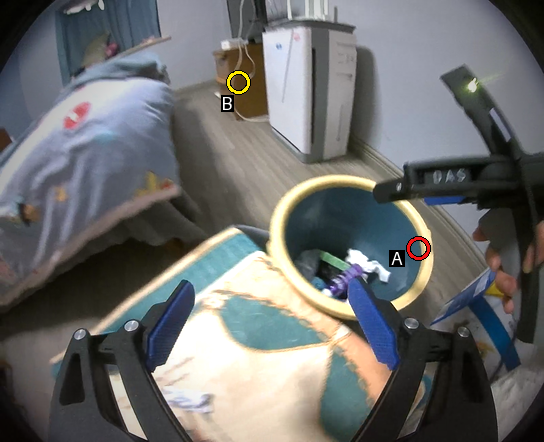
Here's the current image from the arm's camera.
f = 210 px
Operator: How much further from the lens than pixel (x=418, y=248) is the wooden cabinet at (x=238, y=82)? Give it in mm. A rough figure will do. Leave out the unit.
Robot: 742
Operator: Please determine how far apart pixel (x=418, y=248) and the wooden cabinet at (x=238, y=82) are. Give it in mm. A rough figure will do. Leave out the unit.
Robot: 1239
